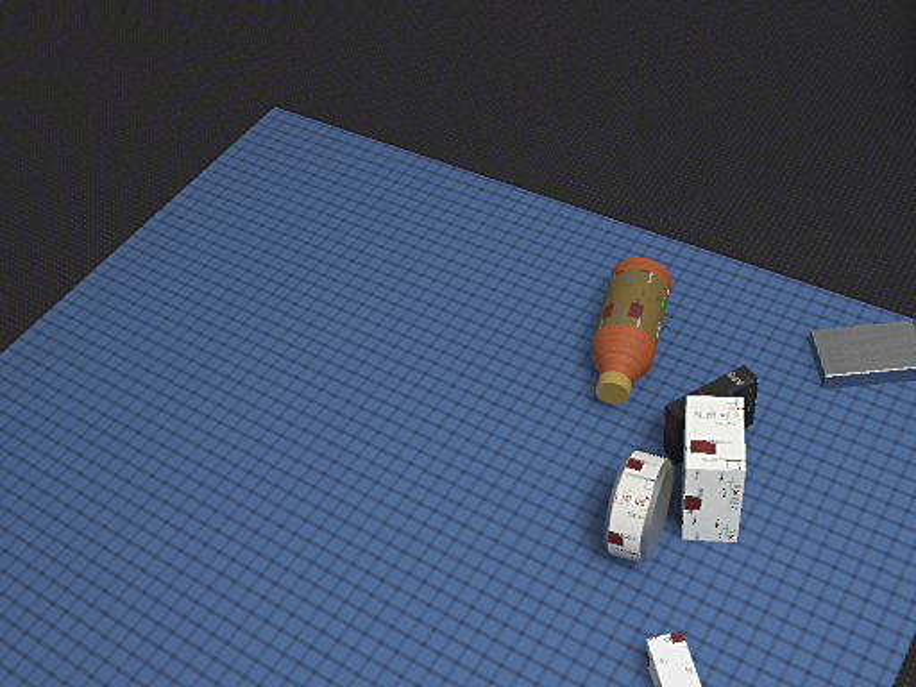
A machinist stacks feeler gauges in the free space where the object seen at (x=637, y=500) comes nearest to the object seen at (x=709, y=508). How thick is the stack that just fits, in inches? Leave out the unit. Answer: 0.3
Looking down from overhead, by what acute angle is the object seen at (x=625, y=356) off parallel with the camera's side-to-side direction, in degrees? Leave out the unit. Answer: 74
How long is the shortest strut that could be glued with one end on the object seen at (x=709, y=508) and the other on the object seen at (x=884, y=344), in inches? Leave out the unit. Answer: 4.8
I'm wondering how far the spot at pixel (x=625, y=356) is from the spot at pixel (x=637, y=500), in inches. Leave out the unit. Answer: 6.9
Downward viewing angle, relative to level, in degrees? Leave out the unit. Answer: 48
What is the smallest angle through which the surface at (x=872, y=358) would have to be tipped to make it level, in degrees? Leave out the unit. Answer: 0
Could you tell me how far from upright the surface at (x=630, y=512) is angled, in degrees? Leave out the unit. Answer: 49
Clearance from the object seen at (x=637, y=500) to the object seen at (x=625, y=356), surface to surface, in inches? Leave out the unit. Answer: 3.2
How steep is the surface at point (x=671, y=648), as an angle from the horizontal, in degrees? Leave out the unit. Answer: 0
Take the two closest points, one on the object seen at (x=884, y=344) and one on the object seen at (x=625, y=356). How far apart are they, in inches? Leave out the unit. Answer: 5.2
